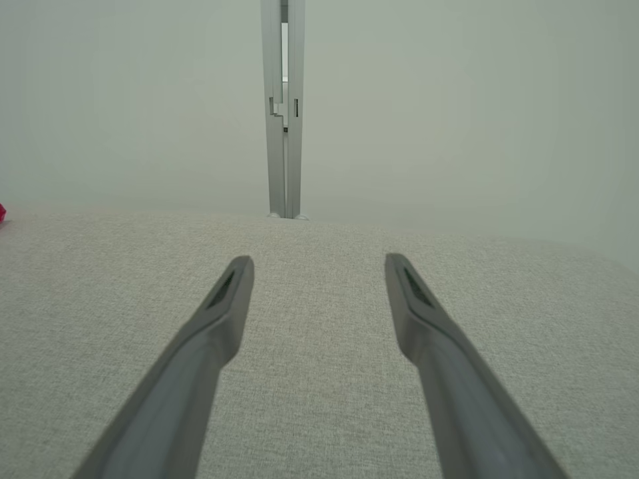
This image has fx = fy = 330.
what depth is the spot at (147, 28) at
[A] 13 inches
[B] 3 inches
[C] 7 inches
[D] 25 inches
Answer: [D]
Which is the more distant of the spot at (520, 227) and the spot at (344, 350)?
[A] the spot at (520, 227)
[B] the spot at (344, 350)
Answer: [A]
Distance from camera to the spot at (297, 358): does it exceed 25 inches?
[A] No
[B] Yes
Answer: [A]
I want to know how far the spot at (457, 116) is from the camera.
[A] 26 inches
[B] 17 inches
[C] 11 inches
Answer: [A]
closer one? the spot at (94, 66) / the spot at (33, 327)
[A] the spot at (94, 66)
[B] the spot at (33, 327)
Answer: [B]
